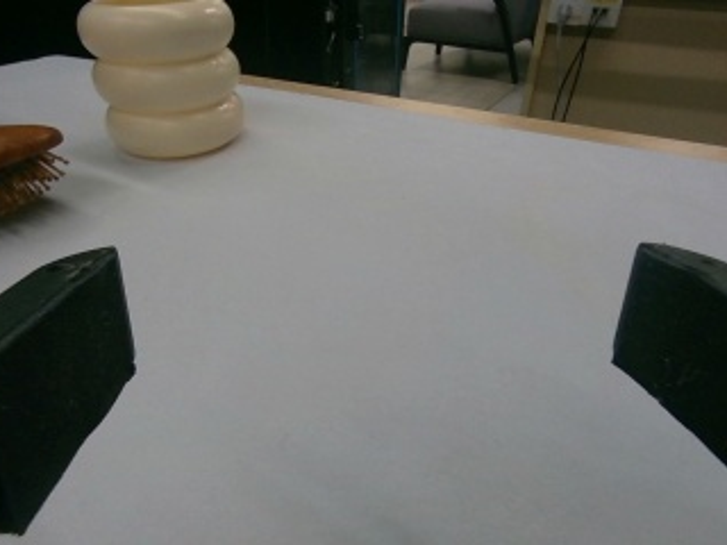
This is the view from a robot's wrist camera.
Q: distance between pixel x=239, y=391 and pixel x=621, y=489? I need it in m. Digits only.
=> 0.125
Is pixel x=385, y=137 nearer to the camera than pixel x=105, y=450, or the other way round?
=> pixel x=105, y=450
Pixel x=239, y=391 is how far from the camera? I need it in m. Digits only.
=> 0.177
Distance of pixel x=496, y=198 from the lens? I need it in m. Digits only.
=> 0.305
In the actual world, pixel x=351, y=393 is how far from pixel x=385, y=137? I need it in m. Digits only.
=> 0.263
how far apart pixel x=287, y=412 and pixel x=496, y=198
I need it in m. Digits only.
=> 0.196
